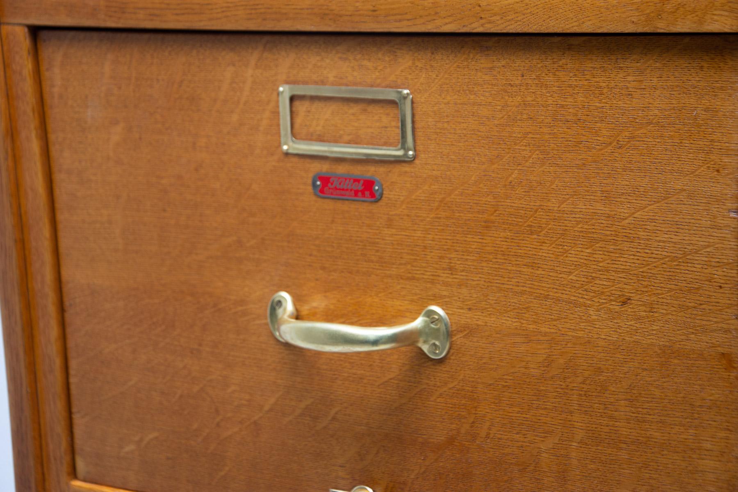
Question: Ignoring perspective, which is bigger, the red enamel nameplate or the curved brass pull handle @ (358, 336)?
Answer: the curved brass pull handle

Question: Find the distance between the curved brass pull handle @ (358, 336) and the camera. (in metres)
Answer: around 0.775m

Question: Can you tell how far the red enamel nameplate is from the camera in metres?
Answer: around 0.791m

